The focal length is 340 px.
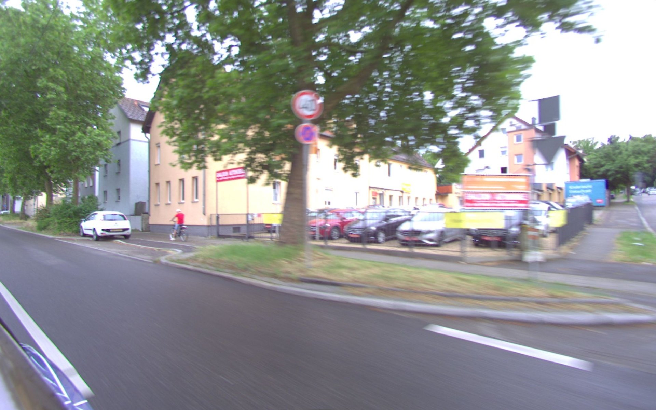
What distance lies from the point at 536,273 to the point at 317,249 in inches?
230

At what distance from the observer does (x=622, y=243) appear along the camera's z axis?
13.5m

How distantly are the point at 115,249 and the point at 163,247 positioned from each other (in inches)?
74.7

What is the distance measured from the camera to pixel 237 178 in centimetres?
1894

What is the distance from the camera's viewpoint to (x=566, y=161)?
1677 inches

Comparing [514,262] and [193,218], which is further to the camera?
[193,218]

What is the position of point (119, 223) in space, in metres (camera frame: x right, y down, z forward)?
(-10.93, 1.01, 18.29)

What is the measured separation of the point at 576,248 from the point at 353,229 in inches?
330

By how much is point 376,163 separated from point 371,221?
7.20 ft

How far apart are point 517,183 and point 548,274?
4.29m

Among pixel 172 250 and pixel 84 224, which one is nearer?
pixel 172 250

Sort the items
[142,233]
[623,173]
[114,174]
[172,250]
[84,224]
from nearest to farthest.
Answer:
1. [172,250]
2. [84,224]
3. [142,233]
4. [114,174]
5. [623,173]

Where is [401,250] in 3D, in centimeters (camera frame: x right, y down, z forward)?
(300, 172, 1304)

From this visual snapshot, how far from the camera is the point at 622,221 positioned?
23982 mm

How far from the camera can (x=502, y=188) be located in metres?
12.1

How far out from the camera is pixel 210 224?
21157 millimetres

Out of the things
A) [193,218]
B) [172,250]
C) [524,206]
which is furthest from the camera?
[193,218]

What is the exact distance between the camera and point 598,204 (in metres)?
36.5

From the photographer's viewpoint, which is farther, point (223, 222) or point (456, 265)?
point (223, 222)

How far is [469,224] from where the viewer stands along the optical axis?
10.9 metres

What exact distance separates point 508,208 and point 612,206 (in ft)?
138

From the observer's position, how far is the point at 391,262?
11.1 metres

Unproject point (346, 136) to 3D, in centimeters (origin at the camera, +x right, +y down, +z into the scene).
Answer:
(63, -177, 918)
